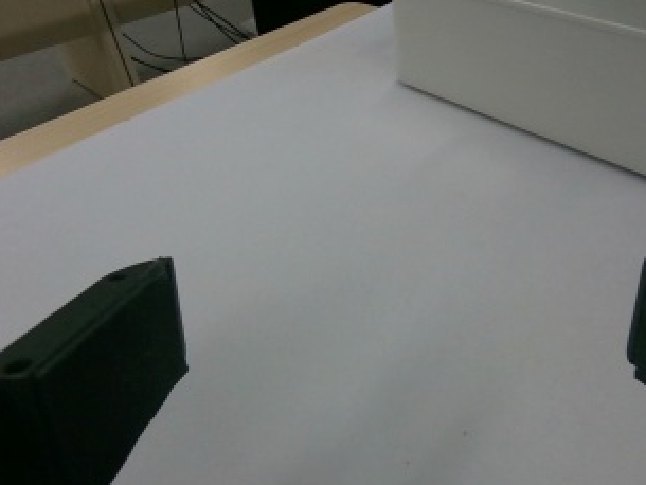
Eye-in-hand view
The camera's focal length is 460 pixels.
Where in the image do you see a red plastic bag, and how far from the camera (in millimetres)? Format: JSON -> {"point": null, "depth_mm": null}
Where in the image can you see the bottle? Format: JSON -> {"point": null}
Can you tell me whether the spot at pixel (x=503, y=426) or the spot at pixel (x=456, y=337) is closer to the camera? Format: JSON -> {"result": "spot at pixel (x=503, y=426)"}
